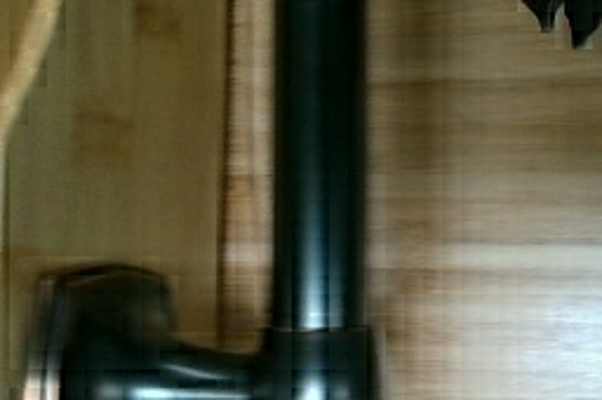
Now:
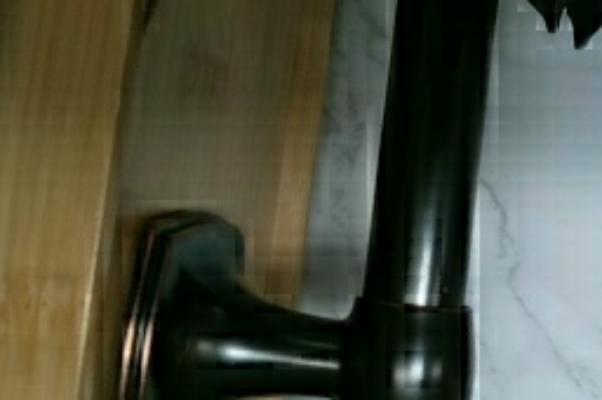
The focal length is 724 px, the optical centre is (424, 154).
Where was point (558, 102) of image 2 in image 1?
out of view
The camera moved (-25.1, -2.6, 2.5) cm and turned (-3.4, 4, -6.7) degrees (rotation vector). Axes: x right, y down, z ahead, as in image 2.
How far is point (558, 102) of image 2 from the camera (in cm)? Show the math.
Same point in image 1: out of view, so can't triangulate
Estimated depth ~ 22.8 cm
